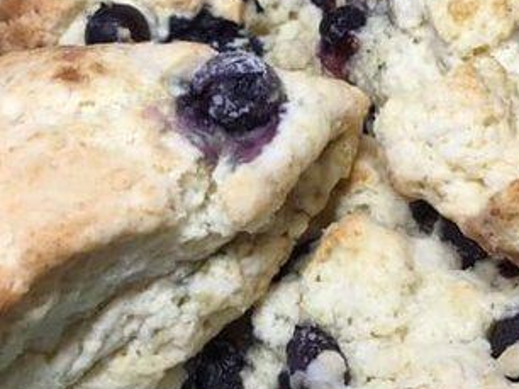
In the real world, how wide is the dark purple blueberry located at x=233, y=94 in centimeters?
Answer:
1.5 cm
